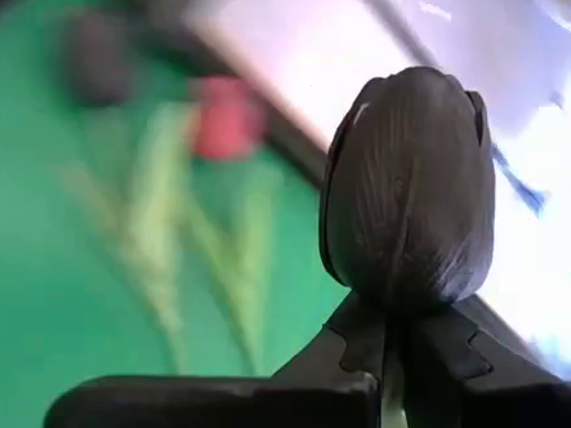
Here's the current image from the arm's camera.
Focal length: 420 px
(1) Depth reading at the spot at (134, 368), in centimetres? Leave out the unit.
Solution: 21.8
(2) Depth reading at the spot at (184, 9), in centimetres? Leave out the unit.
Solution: 22.8
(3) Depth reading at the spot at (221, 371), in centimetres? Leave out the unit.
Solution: 23.8
